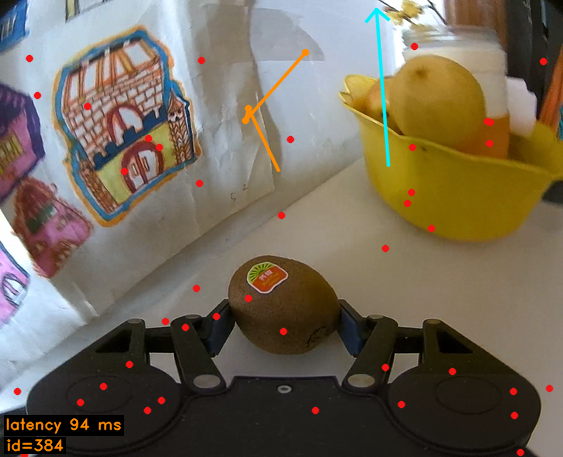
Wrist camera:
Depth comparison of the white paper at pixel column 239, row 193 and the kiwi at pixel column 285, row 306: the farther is the white paper.
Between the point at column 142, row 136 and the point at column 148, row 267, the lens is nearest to the point at column 142, row 136.
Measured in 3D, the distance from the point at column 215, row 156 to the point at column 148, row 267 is 87 mm.
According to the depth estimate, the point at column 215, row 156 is 164 mm from the camera.
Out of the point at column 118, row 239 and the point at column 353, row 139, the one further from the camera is the point at column 353, row 139.
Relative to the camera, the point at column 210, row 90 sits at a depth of 138 mm.
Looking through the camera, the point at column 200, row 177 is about 162 mm away.
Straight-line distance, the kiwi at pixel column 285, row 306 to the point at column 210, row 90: 132 mm.
